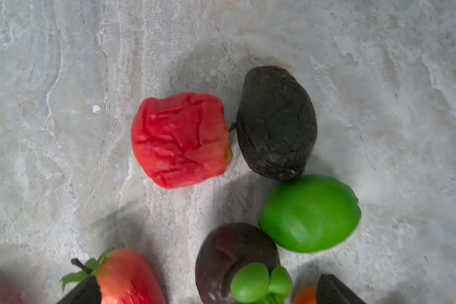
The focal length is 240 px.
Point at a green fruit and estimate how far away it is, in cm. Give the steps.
Position in the image: (310, 216)
Endpoints: (262, 230), (357, 199)
Apparent size = √((357 - 262)² + (230 - 199)²) = 100 px
Real size ≈ 6.4 cm
Distance from the camera = focal length × real size / apparent size = 240 × 6.4 / 100 = 15.4 cm
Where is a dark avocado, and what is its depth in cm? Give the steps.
Position in the image: (275, 117)
Endpoints: (265, 176), (288, 72)
Apparent size = √((288 - 265)² + (176 - 72)²) = 107 px
Real size ≈ 7.1 cm
Distance from the camera = focal length × real size / apparent size = 240 × 7.1 / 107 = 15.9 cm
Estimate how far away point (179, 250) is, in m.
0.21
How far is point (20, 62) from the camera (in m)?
0.27
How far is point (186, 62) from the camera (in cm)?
22.6
